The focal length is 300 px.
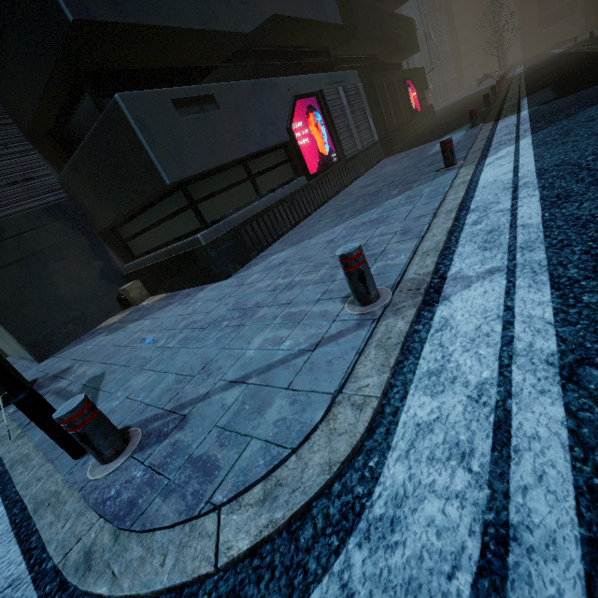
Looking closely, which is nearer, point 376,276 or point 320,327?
point 320,327

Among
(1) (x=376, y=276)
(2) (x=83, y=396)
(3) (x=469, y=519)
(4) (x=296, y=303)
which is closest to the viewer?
(3) (x=469, y=519)

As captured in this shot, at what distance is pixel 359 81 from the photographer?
11.9 meters

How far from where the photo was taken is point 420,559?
1101mm

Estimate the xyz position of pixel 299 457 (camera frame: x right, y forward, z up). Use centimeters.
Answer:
(0, 168, -89)

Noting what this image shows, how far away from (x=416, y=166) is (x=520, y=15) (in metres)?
86.7

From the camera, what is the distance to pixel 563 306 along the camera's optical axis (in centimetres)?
183

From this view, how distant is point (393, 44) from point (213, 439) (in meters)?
23.3

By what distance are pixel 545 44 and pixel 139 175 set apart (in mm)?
92002

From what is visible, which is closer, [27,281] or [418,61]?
[27,281]

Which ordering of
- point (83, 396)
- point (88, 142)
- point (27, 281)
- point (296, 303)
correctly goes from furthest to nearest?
point (27, 281) → point (88, 142) → point (296, 303) → point (83, 396)

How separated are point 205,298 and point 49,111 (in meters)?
5.52

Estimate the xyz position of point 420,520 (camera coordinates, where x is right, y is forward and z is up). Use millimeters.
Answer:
(486, 1202, -892)

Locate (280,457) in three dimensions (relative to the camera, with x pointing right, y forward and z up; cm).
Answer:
(-10, 170, -90)

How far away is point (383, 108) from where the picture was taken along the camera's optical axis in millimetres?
14844

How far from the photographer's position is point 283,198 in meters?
7.64

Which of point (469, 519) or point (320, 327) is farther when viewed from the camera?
point (320, 327)

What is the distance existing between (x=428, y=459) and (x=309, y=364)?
1.11m

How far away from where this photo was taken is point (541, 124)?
244 inches

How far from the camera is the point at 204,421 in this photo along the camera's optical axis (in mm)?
2295

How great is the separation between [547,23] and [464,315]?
9350 centimetres

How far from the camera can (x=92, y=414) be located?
2.25 metres

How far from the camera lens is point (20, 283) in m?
6.70
